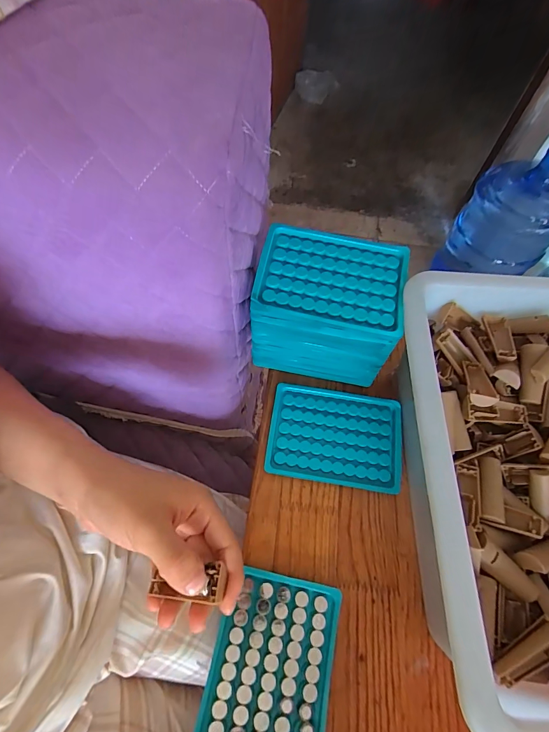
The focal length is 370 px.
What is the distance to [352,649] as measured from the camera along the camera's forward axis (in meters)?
0.299

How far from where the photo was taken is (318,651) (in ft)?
0.954

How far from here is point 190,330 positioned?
318 mm

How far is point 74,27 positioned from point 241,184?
14.9 cm

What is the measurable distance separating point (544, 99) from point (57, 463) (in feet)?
3.779

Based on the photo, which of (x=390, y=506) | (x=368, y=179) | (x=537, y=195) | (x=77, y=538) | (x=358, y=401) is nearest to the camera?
(x=77, y=538)

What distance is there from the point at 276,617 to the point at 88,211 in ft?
1.101

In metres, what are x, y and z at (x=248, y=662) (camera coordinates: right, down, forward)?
(-0.021, 0.231, 0.285)

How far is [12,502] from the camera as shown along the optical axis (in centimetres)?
29.7

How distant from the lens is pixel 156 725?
307 millimetres

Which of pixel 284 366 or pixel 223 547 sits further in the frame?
pixel 284 366

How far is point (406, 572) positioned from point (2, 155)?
434mm

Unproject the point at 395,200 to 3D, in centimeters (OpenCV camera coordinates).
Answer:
(42.5, -58.1, 128.2)

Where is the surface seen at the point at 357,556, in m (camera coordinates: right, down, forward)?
(0.075, 0.172, 0.330)

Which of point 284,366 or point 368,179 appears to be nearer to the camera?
point 284,366

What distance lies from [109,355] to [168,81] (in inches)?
9.36

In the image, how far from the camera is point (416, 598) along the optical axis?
0.315 metres

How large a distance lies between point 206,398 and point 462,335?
0.271m

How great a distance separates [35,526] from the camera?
0.977 feet

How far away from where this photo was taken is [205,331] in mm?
320

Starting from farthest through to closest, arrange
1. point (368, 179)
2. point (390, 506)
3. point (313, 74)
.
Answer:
point (313, 74), point (368, 179), point (390, 506)

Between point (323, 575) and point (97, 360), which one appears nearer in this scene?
point (323, 575)

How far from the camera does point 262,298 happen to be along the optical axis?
31.4 cm
